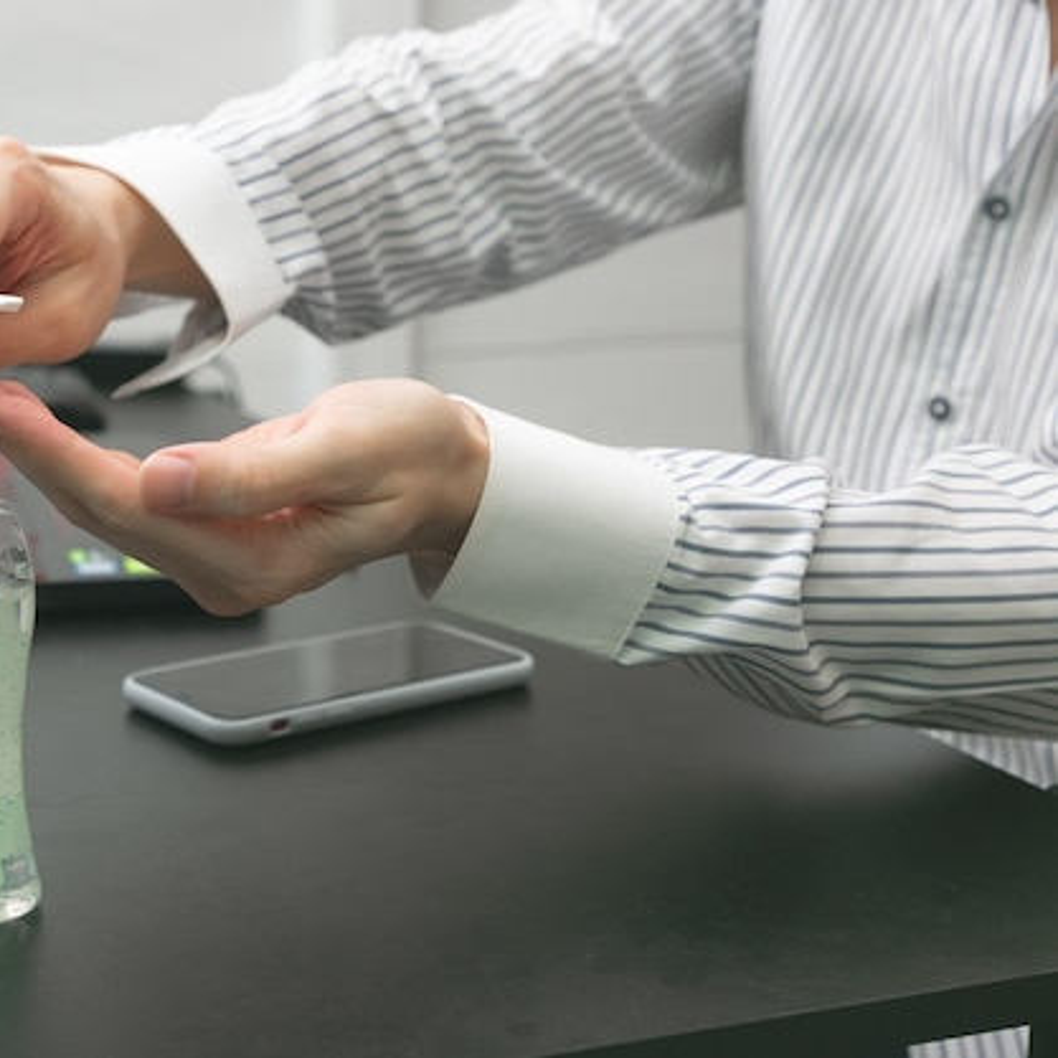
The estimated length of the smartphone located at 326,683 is 14.1 centimeters.
